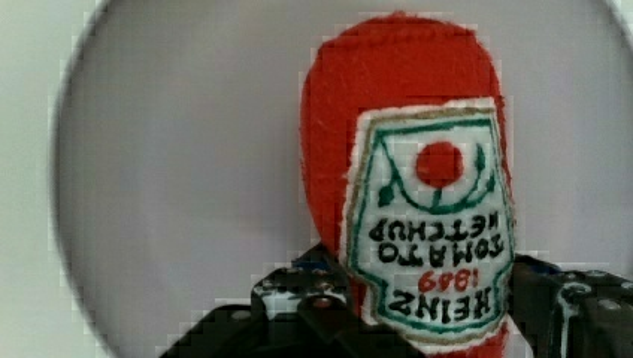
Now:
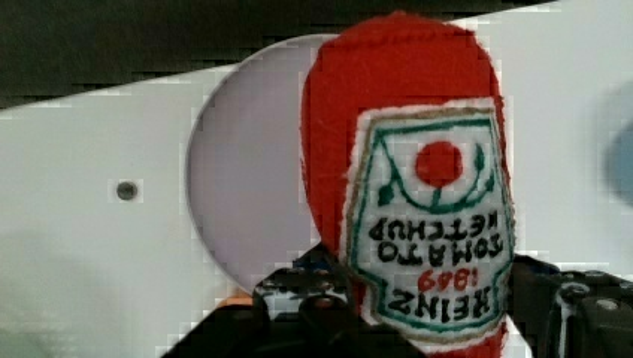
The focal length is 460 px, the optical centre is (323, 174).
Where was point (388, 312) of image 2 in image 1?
moved
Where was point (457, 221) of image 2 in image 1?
moved
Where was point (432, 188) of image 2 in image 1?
moved
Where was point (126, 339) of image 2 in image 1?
out of view
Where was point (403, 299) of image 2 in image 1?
moved
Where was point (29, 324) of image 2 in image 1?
out of view
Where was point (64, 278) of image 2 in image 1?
out of view
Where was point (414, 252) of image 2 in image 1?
moved
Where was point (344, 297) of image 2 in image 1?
on the gripper
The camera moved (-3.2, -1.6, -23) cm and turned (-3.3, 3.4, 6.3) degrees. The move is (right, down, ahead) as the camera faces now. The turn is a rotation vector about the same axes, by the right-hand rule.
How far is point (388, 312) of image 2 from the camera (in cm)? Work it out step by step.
Match in image 1: it moved, so can't triangulate
Estimated depth ≈ 14.2 cm
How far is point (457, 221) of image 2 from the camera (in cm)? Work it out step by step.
Match in image 1: it moved, so can't triangulate
Estimated depth ≈ 13.7 cm
